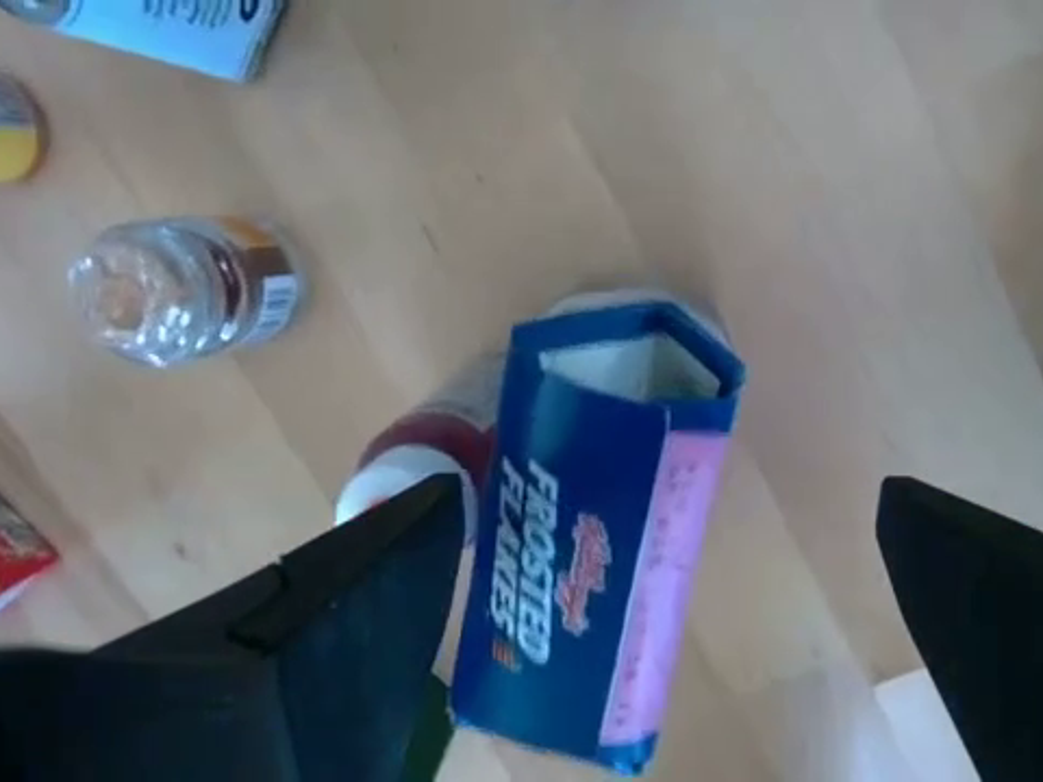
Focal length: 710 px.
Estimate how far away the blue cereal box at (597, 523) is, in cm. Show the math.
Real size ≈ 3.5 cm
Opposite edges: (486, 497), (699, 548)
Size in pixels = √((699 - 486)² + (548 - 497)²) = 219 px
Distance from the camera = focal length × real size / size in pixels = 710 × 3.5 / 219 = 11.3 cm
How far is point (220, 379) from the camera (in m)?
0.247
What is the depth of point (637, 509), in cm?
10.5
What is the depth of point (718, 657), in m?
0.257
